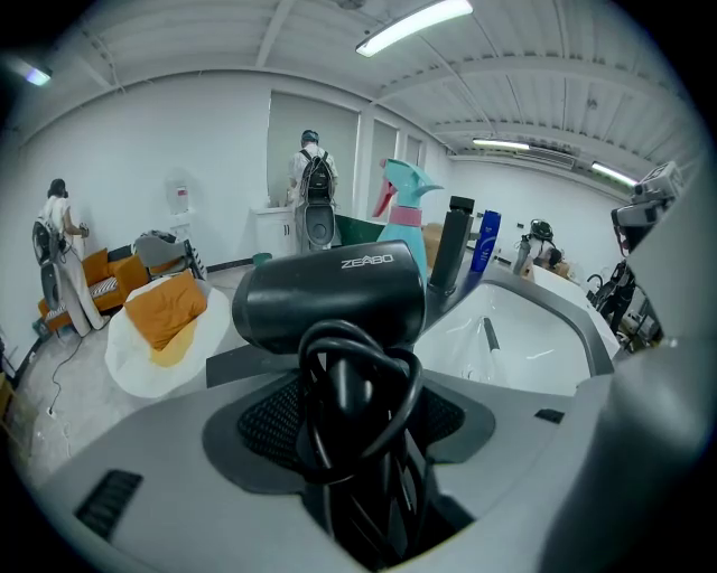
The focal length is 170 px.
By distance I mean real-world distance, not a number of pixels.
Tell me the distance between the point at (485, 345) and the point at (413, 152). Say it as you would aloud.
four hundred sixty-seven centimetres

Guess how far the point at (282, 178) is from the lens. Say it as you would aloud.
two hundred fifteen centimetres

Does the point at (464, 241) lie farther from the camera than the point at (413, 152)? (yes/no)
no

